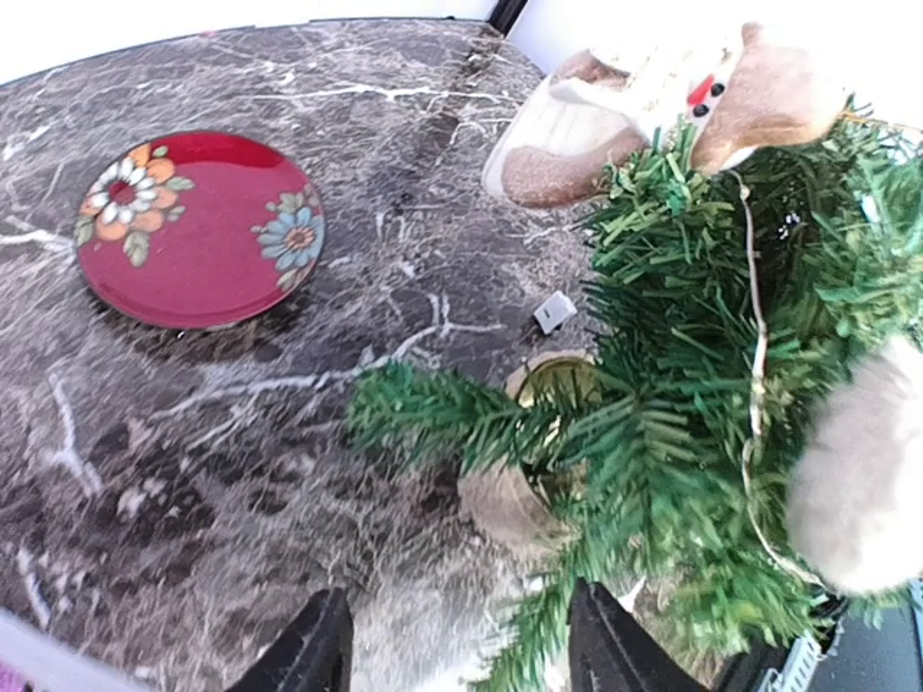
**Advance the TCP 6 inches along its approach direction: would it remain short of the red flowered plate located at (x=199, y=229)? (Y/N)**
Y

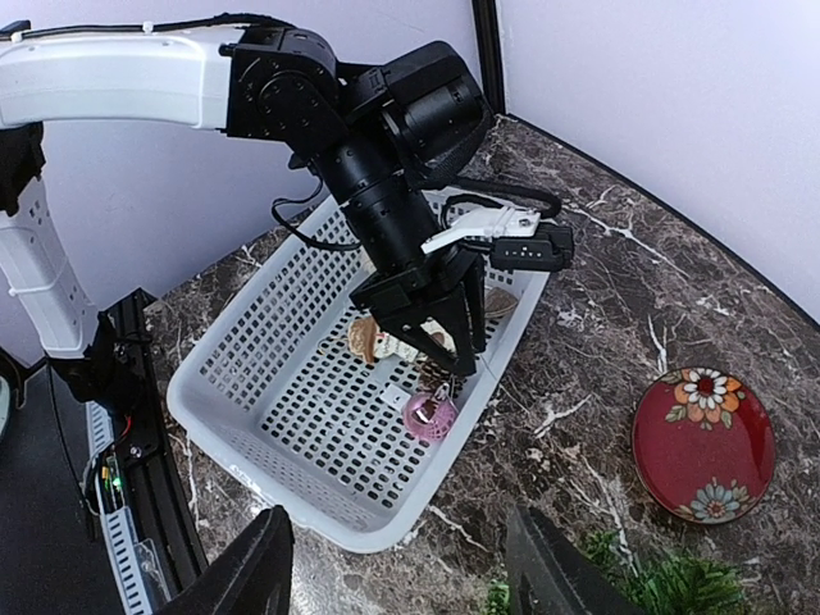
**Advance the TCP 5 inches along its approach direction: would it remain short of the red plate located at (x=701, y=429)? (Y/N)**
Y

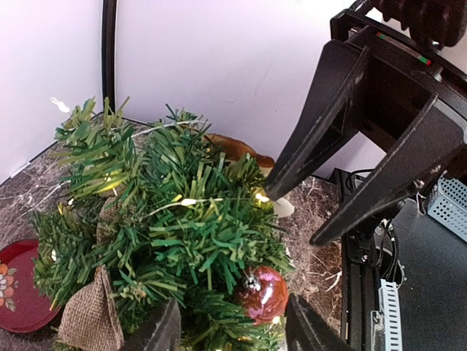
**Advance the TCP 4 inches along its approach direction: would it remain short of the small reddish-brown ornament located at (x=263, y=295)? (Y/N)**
N

